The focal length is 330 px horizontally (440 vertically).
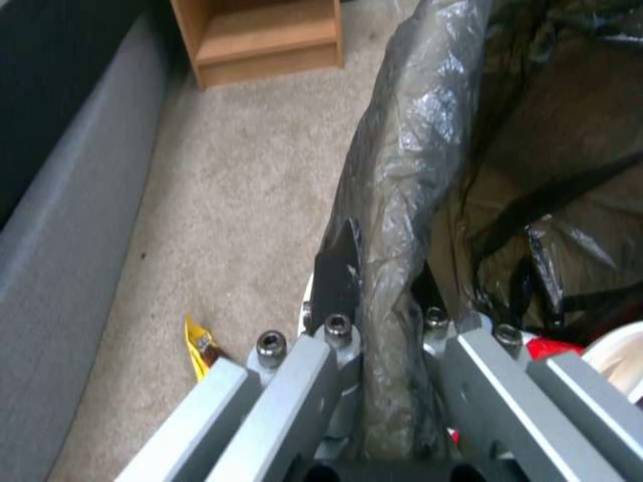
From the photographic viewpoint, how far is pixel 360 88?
80.5 cm

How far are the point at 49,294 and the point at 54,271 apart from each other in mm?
25

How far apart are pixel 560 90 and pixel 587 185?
56mm

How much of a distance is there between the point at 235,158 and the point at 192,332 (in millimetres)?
328

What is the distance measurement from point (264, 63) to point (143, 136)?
329 mm

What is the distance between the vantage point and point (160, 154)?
757mm

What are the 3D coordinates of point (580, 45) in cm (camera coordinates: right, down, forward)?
(13.9, -7.9, 17.3)

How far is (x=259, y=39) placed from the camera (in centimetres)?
83.9

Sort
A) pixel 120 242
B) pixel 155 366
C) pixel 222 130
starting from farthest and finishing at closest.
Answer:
1. pixel 222 130
2. pixel 120 242
3. pixel 155 366

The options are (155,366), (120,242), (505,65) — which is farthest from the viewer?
(120,242)

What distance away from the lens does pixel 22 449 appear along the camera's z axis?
1.360 ft

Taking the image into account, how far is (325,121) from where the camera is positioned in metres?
0.753

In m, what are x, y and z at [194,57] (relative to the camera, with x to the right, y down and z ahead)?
(-0.316, -0.352, 0.826)

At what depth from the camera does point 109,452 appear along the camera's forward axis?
0.463 metres

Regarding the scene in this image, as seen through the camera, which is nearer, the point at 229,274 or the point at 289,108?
the point at 229,274

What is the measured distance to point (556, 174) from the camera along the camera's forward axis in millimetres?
216

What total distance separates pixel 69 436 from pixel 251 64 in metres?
0.700

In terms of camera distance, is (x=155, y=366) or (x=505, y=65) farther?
(x=155, y=366)

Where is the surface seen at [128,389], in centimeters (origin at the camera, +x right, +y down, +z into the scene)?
(-29.4, 16.9, 50.2)

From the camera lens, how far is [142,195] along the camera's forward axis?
693mm

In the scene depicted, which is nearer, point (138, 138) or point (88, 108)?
point (88, 108)

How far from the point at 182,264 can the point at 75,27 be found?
325 mm

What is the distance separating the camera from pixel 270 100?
817 millimetres
